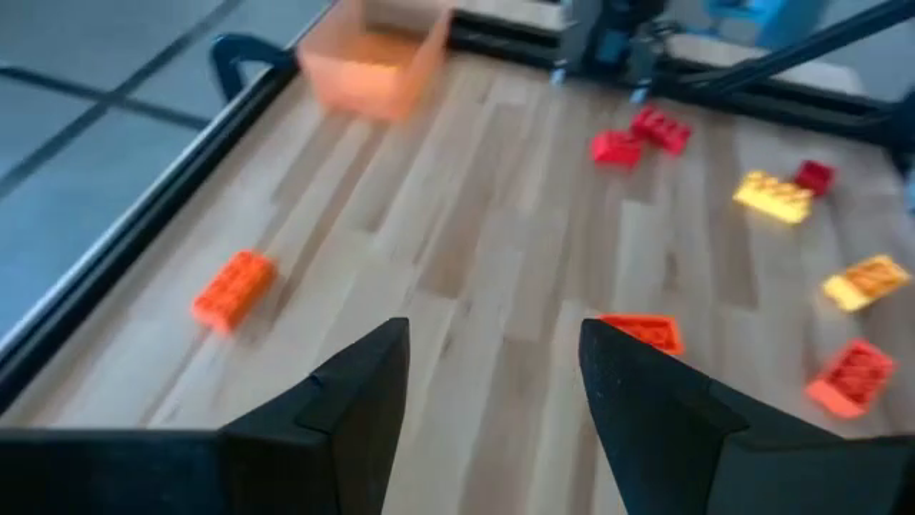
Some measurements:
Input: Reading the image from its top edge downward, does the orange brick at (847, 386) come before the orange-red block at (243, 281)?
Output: no
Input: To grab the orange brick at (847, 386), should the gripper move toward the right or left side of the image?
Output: right
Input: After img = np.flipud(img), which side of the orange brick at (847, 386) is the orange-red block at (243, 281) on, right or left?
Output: left
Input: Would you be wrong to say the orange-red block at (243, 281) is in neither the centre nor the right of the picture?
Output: no
